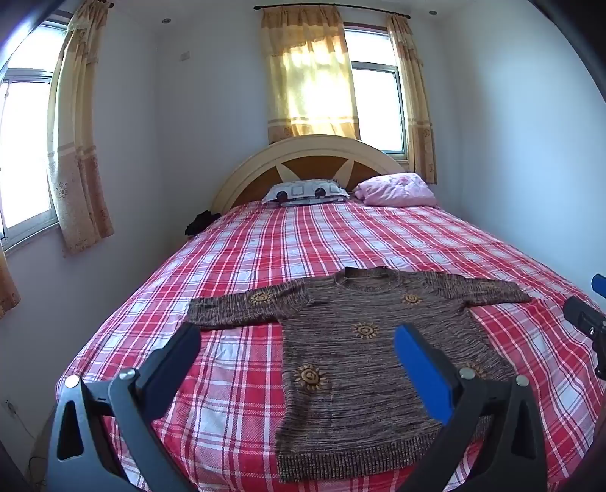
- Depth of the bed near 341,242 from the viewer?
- approximately 907 millimetres
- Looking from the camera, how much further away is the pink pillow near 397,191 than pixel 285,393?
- approximately 1153 millimetres
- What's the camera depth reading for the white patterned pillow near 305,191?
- approximately 1608 millimetres
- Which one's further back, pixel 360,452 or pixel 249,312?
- pixel 249,312
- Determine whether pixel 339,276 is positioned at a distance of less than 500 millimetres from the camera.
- no
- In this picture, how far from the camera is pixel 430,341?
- approximately 369 millimetres
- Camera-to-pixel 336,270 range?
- approximately 673 millimetres
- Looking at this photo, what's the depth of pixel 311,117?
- approximately 1702 millimetres
